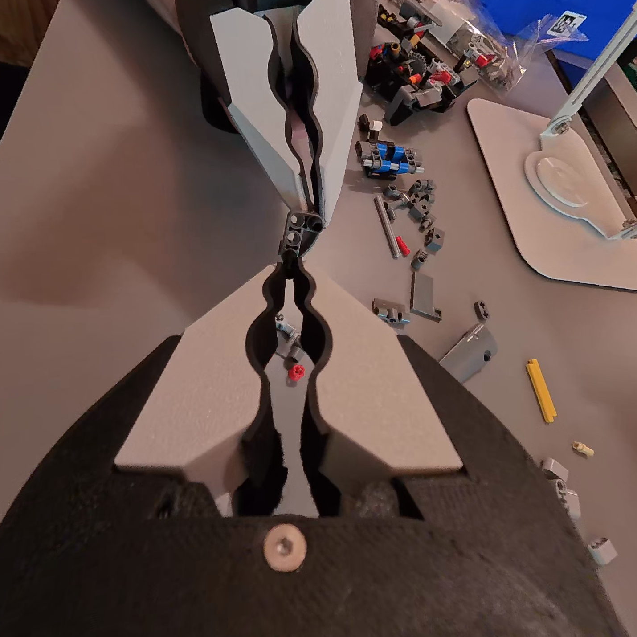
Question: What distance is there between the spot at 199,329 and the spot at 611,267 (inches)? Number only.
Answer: 16.0

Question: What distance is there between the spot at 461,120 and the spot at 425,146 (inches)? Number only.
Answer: 3.1

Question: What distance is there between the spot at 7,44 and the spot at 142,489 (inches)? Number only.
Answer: 35.2

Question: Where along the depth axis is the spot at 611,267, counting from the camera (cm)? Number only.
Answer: 35.9

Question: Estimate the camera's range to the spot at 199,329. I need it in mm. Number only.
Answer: 93

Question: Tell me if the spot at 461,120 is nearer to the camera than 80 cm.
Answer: Yes

